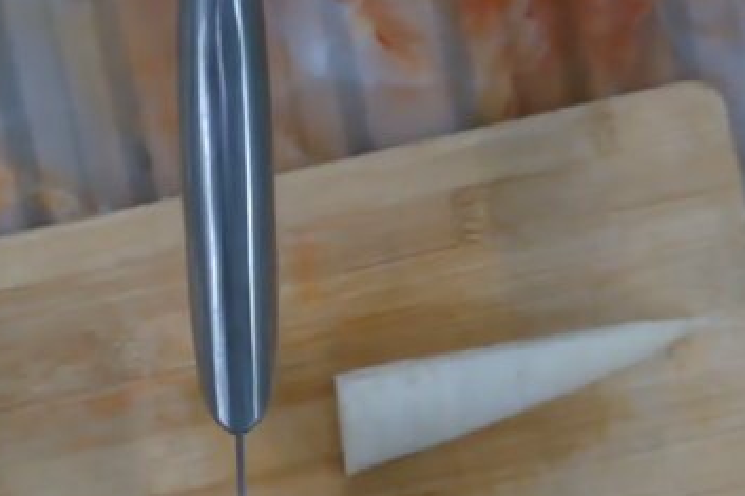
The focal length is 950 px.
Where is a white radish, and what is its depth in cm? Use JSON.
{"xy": [412, 404], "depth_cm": 30.5}
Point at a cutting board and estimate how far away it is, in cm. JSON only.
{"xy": [20, 450], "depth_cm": 32.9}
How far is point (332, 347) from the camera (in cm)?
32.9
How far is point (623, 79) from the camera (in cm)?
34.4
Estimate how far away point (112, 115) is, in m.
0.34
